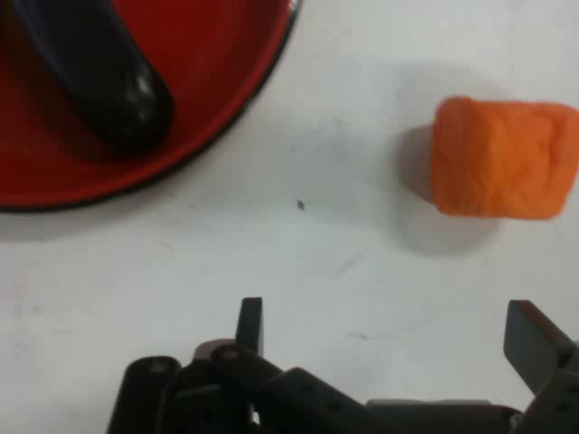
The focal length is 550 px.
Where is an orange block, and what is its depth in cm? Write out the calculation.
Pixel: (505, 157)
Endpoints: (501, 216), (508, 102)
Size in pixels = √((508 − 501)² + (216 − 102)²) = 114 px
Physical size ≈ 4.6 cm
Distance = focal length × physical size / size in pixels = 550 × 4.6 / 114 = 22.2 cm
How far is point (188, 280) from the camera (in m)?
0.27
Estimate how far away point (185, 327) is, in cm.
26.9
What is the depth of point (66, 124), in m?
0.26
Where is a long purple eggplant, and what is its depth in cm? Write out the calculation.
Pixel: (121, 99)
Endpoints: (61, 86), (132, 39)
Size in pixels = √((132 − 61)² + (86 − 39)²) = 85 px
Physical size ≈ 3.7 cm
Distance = focal length × physical size / size in pixels = 550 × 3.7 / 85 = 23.9 cm
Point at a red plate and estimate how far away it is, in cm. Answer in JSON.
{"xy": [213, 49], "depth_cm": 26.4}
